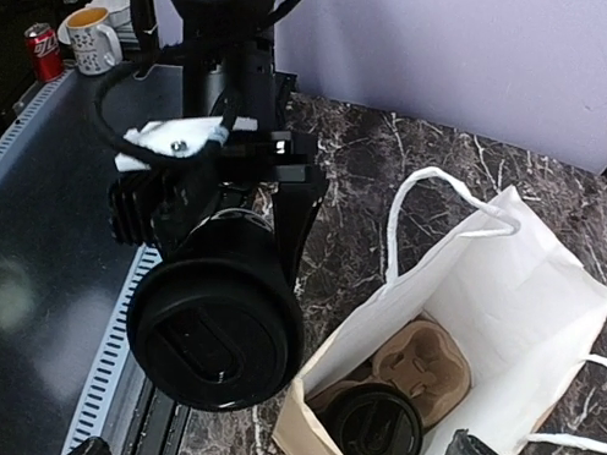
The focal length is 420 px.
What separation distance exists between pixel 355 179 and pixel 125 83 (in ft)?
1.547

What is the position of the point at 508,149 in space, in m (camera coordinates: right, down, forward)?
(0.390, -0.151, 0.728)

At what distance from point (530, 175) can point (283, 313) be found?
2.238ft

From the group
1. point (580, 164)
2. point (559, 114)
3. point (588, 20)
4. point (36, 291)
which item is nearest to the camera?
point (36, 291)

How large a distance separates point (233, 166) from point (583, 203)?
0.729 meters

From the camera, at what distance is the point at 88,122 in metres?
0.651

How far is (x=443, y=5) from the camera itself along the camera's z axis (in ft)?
2.000

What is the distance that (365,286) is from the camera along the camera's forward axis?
1.731 ft

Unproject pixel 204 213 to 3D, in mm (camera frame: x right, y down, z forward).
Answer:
(-41, -6, 173)

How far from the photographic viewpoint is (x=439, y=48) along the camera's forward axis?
26.50 inches

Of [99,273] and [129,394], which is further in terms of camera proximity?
[99,273]

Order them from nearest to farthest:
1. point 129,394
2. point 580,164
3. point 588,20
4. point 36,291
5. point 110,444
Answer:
point 110,444, point 129,394, point 36,291, point 588,20, point 580,164

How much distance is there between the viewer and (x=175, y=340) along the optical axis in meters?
0.171

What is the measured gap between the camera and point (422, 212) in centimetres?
61.0

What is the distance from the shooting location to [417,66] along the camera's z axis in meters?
0.711

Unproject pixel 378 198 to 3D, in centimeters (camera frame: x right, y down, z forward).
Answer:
(11.1, -4.3, 61.5)

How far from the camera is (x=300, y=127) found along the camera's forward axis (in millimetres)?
689

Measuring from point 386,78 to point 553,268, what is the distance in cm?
57.1

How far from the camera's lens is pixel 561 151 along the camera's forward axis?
0.778 metres

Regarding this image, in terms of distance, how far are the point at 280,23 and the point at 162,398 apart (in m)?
0.629

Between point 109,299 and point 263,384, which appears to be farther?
point 109,299

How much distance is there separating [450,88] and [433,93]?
1.37 inches

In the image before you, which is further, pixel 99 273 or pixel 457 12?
pixel 457 12
